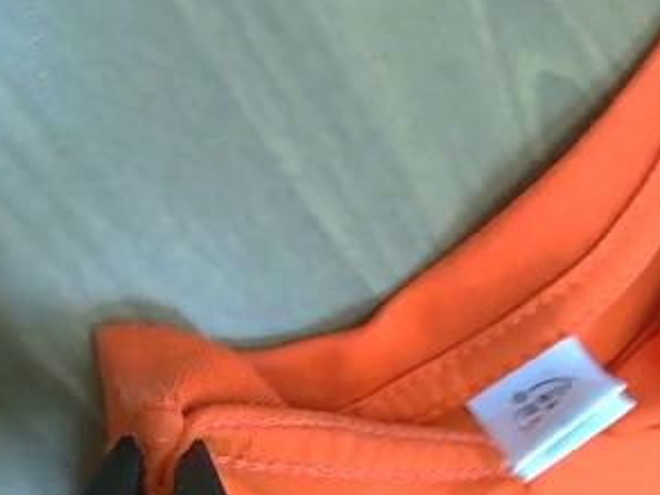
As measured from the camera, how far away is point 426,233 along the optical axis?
186mm

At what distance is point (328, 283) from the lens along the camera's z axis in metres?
0.176

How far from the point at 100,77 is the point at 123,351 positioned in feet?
0.153

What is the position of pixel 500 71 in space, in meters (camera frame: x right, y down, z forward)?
(0.033, -0.035, 0.188)

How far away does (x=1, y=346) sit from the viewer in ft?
0.476

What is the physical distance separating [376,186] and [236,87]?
0.035 meters

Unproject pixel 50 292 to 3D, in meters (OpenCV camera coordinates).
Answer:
(-0.048, 0.008, 0.148)

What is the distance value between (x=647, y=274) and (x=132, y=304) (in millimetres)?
122

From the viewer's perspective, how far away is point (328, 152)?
0.563 ft

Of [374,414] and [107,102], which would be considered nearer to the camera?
[107,102]

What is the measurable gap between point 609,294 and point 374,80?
0.074m

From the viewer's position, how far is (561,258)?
20.0cm

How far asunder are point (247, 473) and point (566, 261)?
84 mm

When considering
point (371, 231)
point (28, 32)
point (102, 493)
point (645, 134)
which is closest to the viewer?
point (102, 493)

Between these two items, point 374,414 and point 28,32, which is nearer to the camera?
point 28,32

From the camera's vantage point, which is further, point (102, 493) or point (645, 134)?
point (645, 134)

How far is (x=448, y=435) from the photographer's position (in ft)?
0.613

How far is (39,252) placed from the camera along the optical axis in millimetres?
146

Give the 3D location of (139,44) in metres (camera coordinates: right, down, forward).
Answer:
(-0.032, -0.034, 0.150)

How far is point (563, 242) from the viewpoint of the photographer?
20.0cm

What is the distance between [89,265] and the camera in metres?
0.151

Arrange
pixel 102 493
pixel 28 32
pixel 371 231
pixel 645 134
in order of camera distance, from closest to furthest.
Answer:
pixel 102 493, pixel 28 32, pixel 371 231, pixel 645 134

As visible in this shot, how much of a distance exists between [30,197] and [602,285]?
125mm
